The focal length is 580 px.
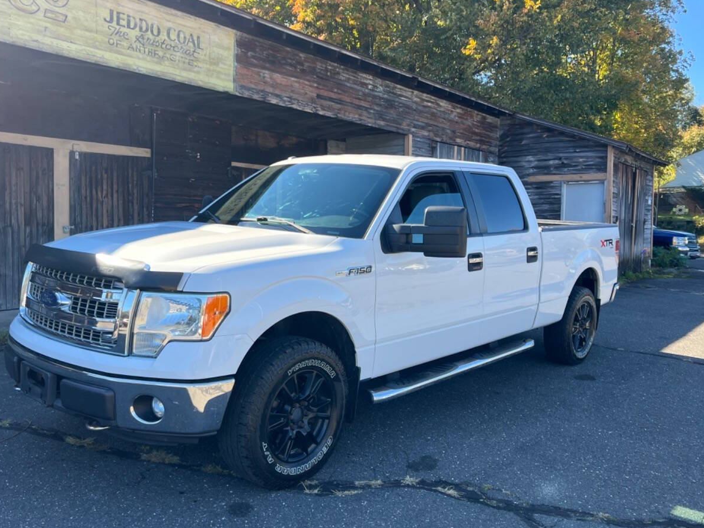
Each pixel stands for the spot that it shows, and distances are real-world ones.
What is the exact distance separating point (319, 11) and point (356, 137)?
8576 millimetres

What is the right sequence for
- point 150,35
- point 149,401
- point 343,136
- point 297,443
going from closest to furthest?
point 149,401
point 297,443
point 150,35
point 343,136

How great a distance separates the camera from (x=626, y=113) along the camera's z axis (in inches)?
1116

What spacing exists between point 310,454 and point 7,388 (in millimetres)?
2990

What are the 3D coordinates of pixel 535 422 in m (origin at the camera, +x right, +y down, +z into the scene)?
(1.46, 1.26, 4.62)

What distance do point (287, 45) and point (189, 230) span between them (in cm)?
543

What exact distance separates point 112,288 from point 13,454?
1.52 meters

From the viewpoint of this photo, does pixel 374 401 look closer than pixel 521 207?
Yes

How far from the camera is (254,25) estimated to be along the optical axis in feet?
25.7

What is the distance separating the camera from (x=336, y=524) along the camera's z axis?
3.02 metres

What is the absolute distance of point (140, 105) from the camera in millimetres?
9188

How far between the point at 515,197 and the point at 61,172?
6.46 meters

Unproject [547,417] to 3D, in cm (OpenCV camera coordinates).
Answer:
(159, 125, 473)

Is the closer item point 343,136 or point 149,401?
point 149,401

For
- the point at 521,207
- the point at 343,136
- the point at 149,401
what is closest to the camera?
the point at 149,401

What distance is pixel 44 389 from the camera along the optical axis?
312 cm

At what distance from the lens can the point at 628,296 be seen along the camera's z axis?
1227cm

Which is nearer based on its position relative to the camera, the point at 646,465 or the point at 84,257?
the point at 84,257

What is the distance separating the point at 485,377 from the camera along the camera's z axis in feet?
19.1

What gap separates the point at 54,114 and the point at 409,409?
6.75 metres

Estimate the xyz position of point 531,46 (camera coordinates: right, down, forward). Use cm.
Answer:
(536, -650, 1758)

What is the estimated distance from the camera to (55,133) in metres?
8.31

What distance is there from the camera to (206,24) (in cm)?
730
